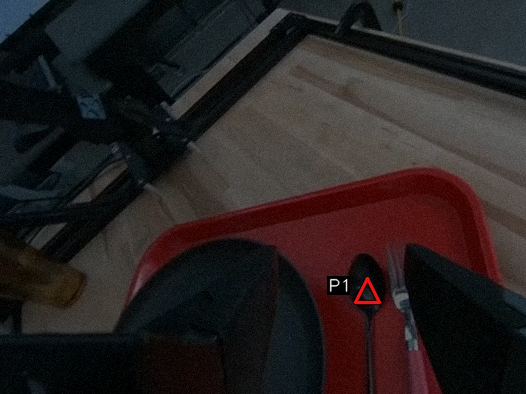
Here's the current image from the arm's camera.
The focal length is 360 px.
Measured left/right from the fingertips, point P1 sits four centimetres right.
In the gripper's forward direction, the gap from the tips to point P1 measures nineteen centimetres.
